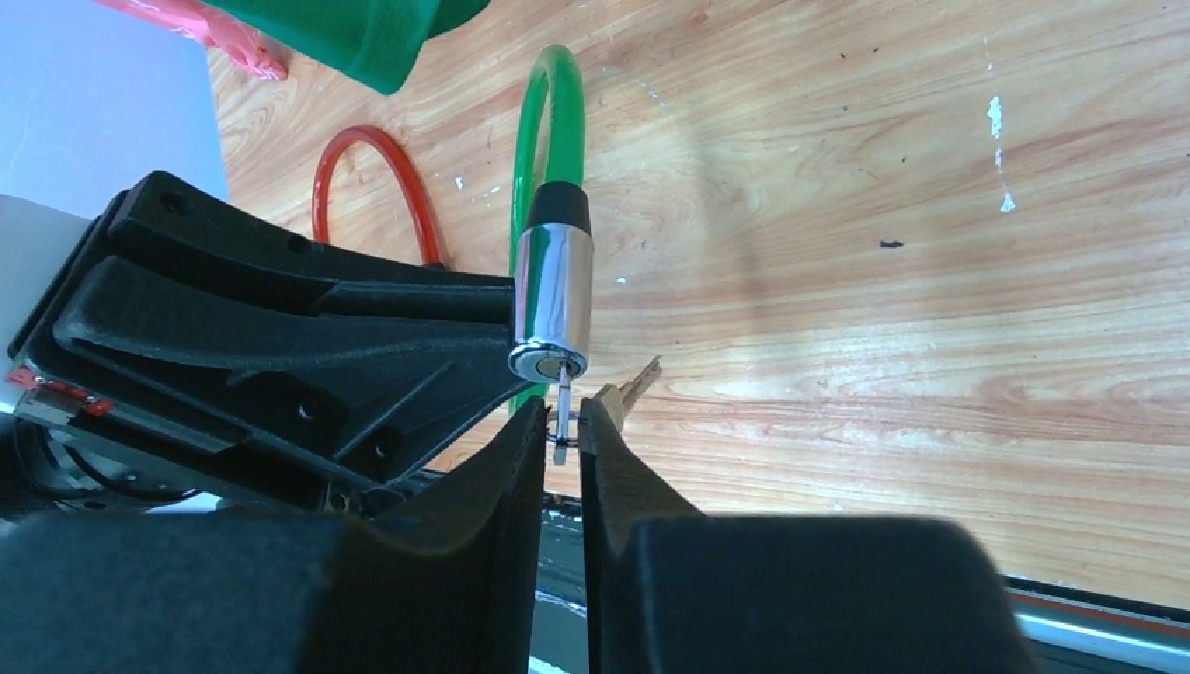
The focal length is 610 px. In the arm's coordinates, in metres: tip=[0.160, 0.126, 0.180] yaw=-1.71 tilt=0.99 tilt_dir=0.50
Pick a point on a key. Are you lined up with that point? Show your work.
Key: pixel (563, 391)
Where the gripper would land, going straight down: (828, 341)
Gap right in the picture: about -0.006 m
Gap up in the picture: about 0.003 m
Picture right, in the arm's axes = (cos(yaw), sin(yaw)) = (cos(-1.71), sin(-1.71)) = (-0.139, -0.990)
Picture up, in the arm's axes = (-sin(yaw), cos(yaw)) = (0.990, -0.139)
Move = gap right * picture right + gap up * picture up = -0.006 * (-0.139, -0.990) + 0.003 * (0.990, -0.139) = (0.004, 0.006) m
Target = tip + move = (0.160, 0.126) + (0.004, 0.006) = (0.164, 0.132) m
Distance to move = sqrt(0.004^2 + 0.006^2) = 0.007 m
Lined up (within 0.02 m)? 0.007 < 0.02, so yes
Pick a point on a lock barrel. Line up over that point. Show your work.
Lock barrel: pixel (550, 302)
Where the gripper would land, going straight down: (828, 341)
Gap right in the picture: about -0.009 m
Gap up in the picture: about 0.026 m
Picture right, in the arm's axes = (cos(yaw), sin(yaw)) = (cos(-1.71), sin(-1.71)) = (-0.139, -0.990)
Picture up, in the arm's axes = (-sin(yaw), cos(yaw)) = (0.990, -0.139)
Move = gap right * picture right + gap up * picture up = -0.009 * (-0.139, -0.990) + 0.026 * (0.990, -0.139) = (0.027, 0.005) m
Target = tip + move = (0.160, 0.126) + (0.027, 0.005) = (0.187, 0.131) m
Distance to move = sqrt(0.027^2 + 0.005^2) = 0.027 m
Lined up to begin with (within 0.02 m)? 0.027 >= 0.02, so no
